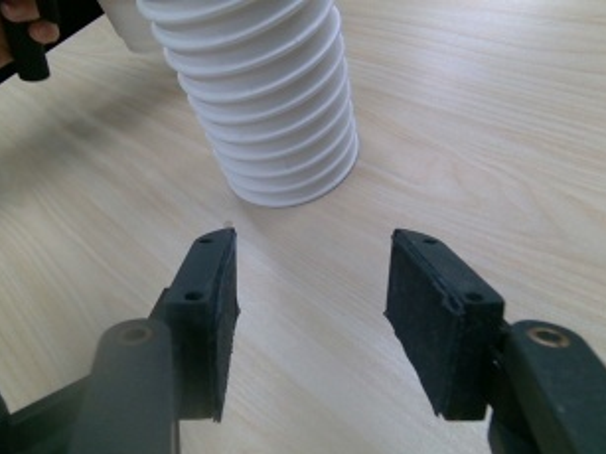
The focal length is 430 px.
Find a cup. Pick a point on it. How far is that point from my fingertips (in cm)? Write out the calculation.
Where the fingertips would meet: at (309, 261), depth ≈ 11.2 cm
Cup: at (253, 52), depth ≈ 18.0 cm
Forward = object depth - fingertip depth = 18.0 - 11.2 = 6.8 cm
Right of the fingertips ≈ -1.8 cm
Down from the fingertips ≈ -8.4 cm
Distance = √(forward² + right² + down²) = √(6.8² + (-1.8)² + (-8.4)²) = 11.0 cm
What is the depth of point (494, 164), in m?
0.230
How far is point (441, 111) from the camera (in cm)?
26.6
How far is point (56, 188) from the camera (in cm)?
33.0
